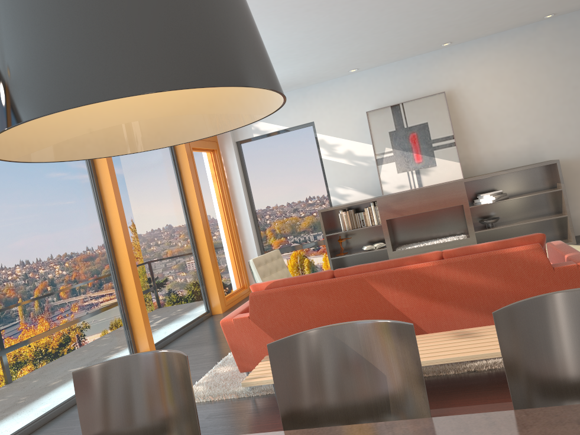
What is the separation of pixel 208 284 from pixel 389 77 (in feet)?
13.8

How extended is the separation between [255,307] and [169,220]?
144 inches

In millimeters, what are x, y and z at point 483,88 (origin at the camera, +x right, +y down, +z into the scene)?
(2889, -1916, 7770)

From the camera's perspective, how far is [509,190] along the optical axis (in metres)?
7.66

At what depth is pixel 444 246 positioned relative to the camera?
7480 millimetres

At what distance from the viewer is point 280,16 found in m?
5.01

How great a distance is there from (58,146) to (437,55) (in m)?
7.63

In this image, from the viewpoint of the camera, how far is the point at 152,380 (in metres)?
1.95

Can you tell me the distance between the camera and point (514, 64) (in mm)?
7625

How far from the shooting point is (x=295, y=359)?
1.73 m

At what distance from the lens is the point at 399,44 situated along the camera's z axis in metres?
7.07

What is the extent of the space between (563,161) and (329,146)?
11.4 feet

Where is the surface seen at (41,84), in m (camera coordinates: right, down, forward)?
(-0.36, -0.19, 0.76)

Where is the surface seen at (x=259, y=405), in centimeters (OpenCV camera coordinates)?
(-22, 136, 382)

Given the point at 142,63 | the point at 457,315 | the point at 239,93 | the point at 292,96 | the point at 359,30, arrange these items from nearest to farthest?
the point at 142,63 < the point at 239,93 < the point at 457,315 < the point at 359,30 < the point at 292,96

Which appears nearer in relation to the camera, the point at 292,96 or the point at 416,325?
the point at 416,325

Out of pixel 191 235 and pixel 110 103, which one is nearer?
pixel 110 103

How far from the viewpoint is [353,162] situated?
27.6 feet

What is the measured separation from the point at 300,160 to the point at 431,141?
2144mm

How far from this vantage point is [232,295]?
27.2 ft

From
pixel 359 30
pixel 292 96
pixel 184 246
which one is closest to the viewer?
pixel 359 30

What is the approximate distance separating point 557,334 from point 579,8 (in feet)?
24.0

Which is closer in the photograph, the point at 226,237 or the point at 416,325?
the point at 416,325
